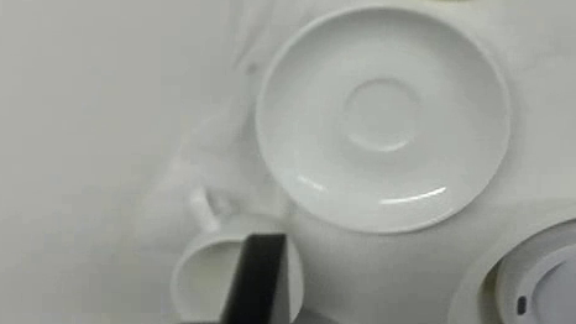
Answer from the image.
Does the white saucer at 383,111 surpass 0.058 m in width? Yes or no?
Yes.
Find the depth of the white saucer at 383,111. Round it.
0.43 m.
